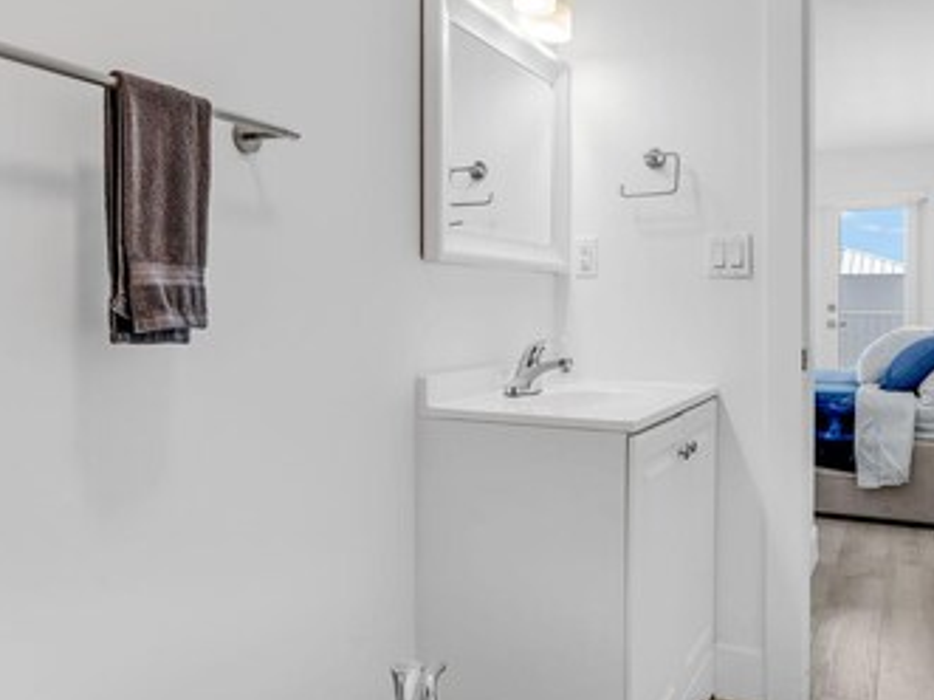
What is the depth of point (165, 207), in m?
1.13
